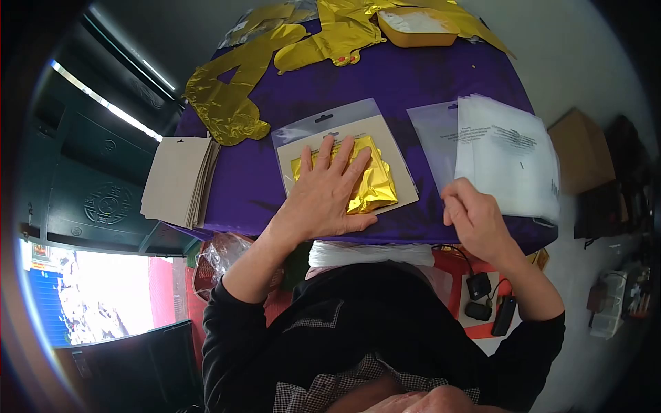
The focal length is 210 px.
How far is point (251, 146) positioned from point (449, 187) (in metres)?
0.34

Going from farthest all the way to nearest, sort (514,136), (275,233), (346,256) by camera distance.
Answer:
1. (346,256)
2. (514,136)
3. (275,233)

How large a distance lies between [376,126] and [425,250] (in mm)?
361

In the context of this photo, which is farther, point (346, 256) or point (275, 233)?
point (346, 256)

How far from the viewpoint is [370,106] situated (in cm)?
35.2

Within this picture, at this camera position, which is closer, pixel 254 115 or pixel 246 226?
pixel 246 226

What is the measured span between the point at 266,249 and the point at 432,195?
0.26 meters

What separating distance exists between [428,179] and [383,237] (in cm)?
11.9

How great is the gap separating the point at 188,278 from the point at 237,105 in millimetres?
1307

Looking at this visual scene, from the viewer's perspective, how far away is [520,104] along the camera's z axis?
32.7 cm

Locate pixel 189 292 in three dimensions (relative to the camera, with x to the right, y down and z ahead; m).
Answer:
(-1.050, 0.574, 1.094)

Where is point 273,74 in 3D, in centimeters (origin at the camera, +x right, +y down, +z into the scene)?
(-15.5, -30.4, 38.8)

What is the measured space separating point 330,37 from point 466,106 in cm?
35.6

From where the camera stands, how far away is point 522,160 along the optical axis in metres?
0.29

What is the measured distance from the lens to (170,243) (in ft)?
3.04

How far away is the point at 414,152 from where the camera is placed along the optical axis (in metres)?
0.33

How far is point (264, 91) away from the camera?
38.2cm

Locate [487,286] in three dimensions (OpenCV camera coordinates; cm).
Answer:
(47.0, 25.1, 53.5)

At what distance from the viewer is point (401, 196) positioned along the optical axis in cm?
31.2

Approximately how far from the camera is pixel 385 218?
1.034 ft

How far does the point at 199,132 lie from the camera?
14.91 inches

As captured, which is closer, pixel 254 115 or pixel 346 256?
pixel 254 115

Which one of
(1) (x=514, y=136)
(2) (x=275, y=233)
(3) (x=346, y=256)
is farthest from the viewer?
(3) (x=346, y=256)
